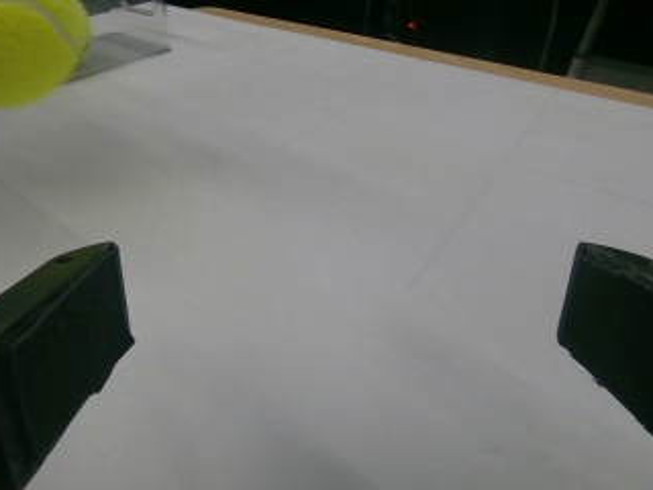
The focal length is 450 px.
- Is point <215, 252> further back in the scene than point <115, 435>? (yes/no)
- yes
- Is point <247, 462> further back in the scene than point <619, 123>? (yes/no)
- no
- Is point <431, 143> further back in the scene than point <451, 241>? (yes/no)
- yes
- Q: distance between point <619, 123> and point <247, 462>, in cm?
- 33.7cm
- Checking: how far is point <627, 68> from my camera right now, in cm?
- 132.6cm
- Point <215, 252> from point <627, 68>, distance, in cm?
- 154.6cm
- I'm wondering how far point <115, 435> is from point <431, 143>. I need it in cm.
- 23.9cm
